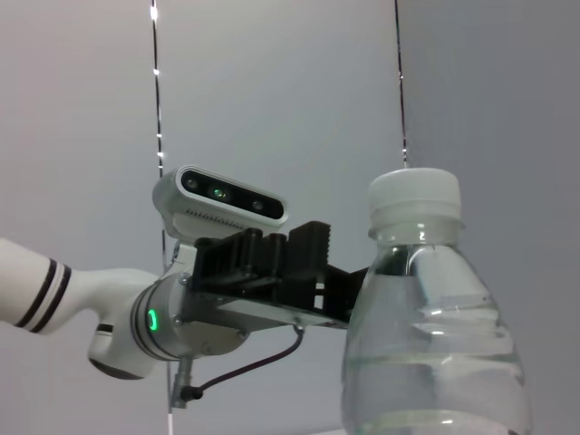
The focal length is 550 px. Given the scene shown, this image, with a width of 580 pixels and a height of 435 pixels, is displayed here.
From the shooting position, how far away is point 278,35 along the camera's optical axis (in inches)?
34.64

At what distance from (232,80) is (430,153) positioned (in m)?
0.33

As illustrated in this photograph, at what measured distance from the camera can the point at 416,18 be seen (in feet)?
2.91

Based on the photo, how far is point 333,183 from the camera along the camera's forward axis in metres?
0.88

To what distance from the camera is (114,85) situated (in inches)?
31.32

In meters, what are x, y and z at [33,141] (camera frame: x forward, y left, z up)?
(0.752, 0.356, 0.105)

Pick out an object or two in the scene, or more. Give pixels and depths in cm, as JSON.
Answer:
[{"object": "grey wall", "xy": [273, 91], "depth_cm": 86.9}]

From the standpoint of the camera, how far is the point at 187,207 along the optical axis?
321 millimetres

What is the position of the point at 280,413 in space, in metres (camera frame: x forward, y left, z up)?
(0.833, 0.024, -0.294)

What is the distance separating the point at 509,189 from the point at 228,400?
0.49 m

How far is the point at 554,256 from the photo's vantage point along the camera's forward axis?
61.9cm

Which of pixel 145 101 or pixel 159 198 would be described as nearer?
pixel 159 198

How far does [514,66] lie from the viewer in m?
0.67

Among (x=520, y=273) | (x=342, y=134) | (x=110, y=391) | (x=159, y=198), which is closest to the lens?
(x=159, y=198)

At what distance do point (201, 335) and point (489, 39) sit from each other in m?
0.58

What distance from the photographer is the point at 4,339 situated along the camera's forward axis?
0.73 m

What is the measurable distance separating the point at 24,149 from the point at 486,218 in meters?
0.63

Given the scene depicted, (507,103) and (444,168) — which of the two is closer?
(507,103)
